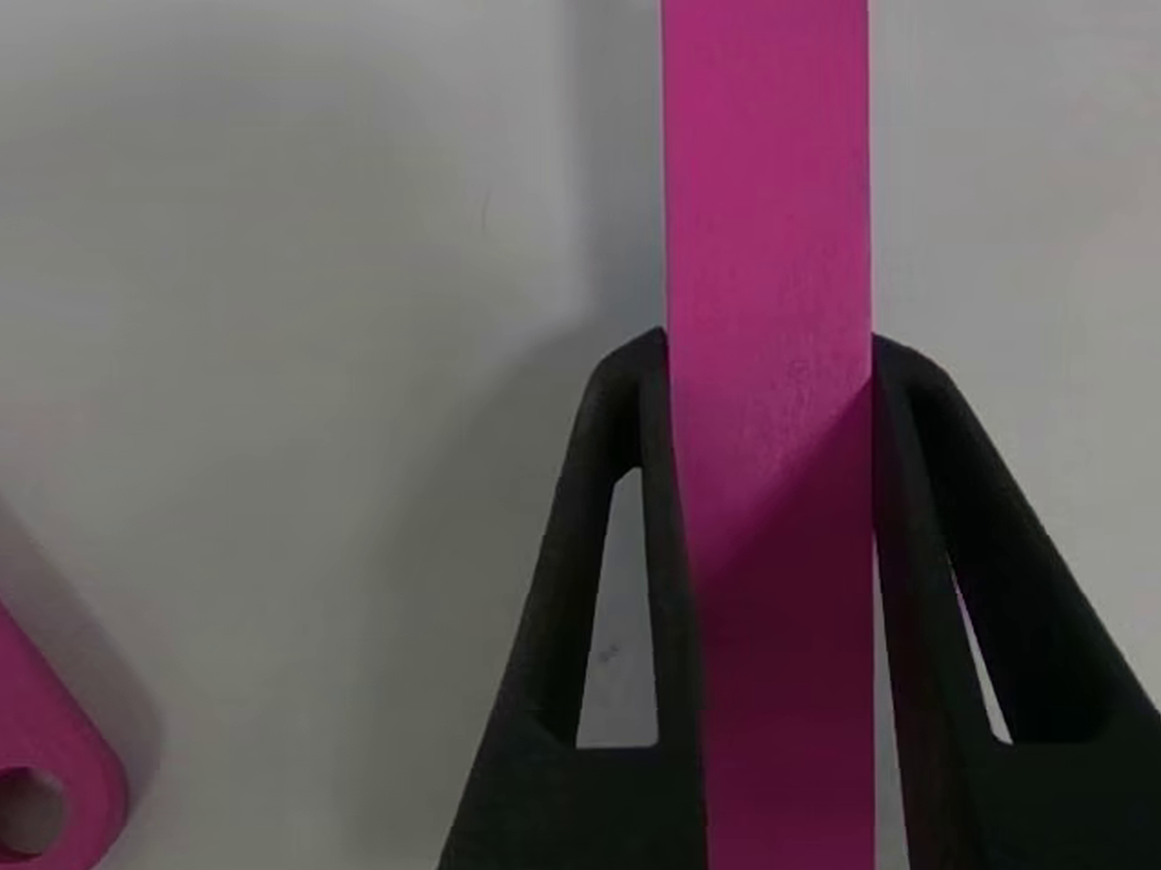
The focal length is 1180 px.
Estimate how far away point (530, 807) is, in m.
0.08
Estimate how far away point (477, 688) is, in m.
0.13
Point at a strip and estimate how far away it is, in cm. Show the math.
Position in the image: (768, 144)
Endpoints: (668, 371), (870, 368)
Apparent size = √((870 - 668)² + (371 - 368)²) = 202 px
Real size ≈ 1.9 cm
Depth = focal length × real size / apparent size = 1180 × 1.9 / 202 = 11.1 cm
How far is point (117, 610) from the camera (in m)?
0.12
